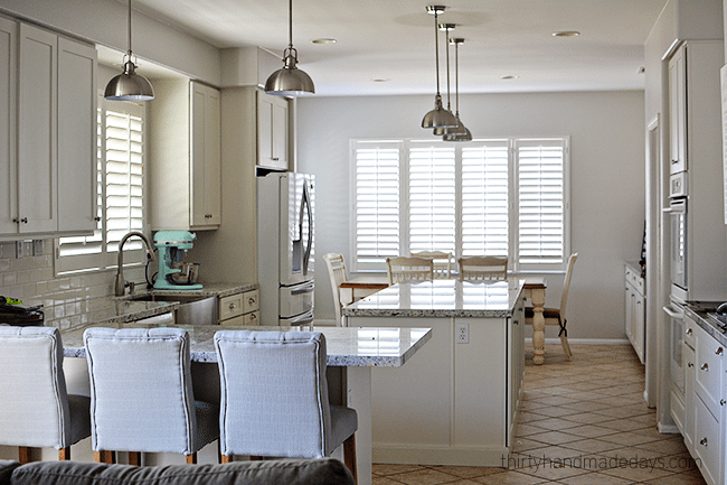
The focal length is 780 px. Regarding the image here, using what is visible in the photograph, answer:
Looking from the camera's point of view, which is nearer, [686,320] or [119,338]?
[119,338]

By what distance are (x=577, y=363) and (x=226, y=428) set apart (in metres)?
5.35

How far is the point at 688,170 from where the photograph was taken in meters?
4.36

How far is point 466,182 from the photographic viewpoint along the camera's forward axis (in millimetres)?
8406

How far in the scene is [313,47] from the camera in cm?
600

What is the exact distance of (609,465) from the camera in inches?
166

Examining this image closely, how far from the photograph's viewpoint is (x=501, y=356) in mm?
4066

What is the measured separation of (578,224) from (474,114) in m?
1.61

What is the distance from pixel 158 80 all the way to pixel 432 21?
200 centimetres

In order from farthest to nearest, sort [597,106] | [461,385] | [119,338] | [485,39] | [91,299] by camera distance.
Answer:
[597,106] → [485,39] → [91,299] → [461,385] → [119,338]

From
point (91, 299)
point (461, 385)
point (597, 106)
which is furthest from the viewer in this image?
point (597, 106)

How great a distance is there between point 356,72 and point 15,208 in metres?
4.00

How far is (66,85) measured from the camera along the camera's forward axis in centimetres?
406

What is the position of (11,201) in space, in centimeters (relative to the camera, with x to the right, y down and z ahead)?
(-165, -19, 368)

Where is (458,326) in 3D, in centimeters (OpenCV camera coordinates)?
(49, 44, 408)

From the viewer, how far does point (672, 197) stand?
476 centimetres

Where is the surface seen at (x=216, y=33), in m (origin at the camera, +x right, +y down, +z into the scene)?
(-1.04, -1.48, 5.53)

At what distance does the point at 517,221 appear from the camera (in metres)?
8.33

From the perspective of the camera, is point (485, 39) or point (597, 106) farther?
point (597, 106)

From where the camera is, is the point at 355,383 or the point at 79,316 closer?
the point at 355,383

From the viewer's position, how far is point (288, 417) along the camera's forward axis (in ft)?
7.93

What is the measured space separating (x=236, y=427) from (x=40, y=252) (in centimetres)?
251

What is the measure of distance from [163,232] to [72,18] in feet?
5.76
